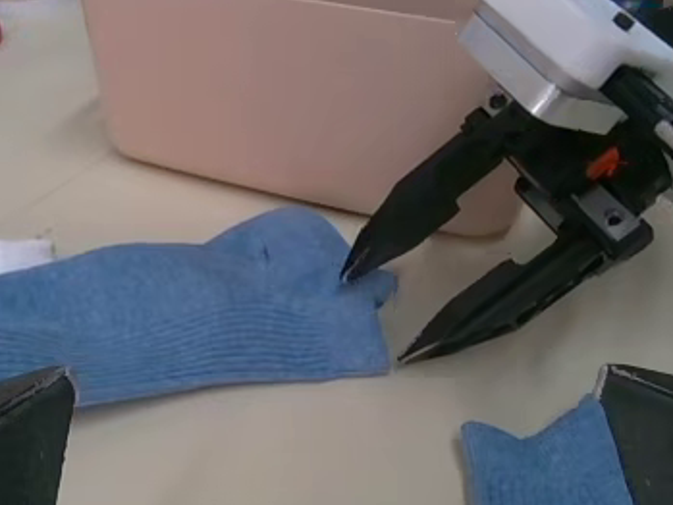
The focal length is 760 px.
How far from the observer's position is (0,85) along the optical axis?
18.68 inches

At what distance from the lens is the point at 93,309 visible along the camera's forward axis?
0.272 metres

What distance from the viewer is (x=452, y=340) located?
0.272 m

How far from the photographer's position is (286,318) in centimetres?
28.5

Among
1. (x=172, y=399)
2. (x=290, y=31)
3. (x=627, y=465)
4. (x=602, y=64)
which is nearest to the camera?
(x=627, y=465)

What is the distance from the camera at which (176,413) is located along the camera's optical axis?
24.4 centimetres

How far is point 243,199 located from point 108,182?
0.229ft

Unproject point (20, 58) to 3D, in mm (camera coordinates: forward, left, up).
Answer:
(514, 216, 132)

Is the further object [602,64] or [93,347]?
[93,347]

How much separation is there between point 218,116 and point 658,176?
0.640 ft

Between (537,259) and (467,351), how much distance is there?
0.137 ft

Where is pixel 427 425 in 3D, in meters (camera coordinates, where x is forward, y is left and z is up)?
(0.249, -0.029, -0.057)

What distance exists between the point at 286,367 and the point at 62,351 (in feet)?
0.253

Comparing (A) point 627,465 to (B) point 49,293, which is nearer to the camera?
(A) point 627,465

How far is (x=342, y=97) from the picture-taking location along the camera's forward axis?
0.332 m

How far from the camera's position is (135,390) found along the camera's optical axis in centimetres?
24.7

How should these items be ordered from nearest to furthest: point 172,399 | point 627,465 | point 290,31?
point 627,465 → point 172,399 → point 290,31

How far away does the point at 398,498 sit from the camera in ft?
0.728

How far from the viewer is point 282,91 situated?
342mm

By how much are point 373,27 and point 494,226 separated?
10.2cm

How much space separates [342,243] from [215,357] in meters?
0.089

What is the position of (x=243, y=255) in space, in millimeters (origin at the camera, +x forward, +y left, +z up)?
(315, 39, -2)

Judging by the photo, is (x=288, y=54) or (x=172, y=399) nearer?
(x=172, y=399)
